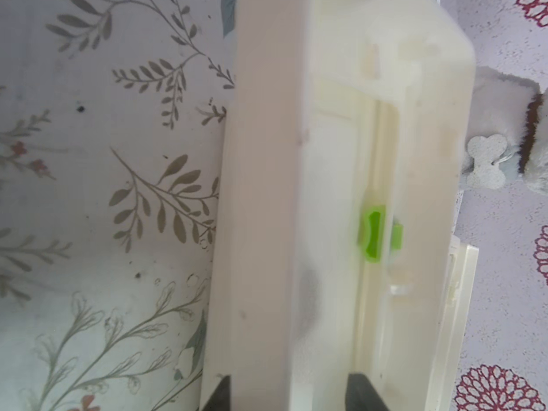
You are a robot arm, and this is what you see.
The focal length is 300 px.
Along the camera's viewing axis, the green slider at 373,234 is twelve centimetres out.
From the lens, the surface at 140,245 is about fourteen centimetres away.
The distance between the lens and the surface at 51,126 is eleven centimetres.
The camera is separated from the surface at 106,308 by thirteen centimetres.
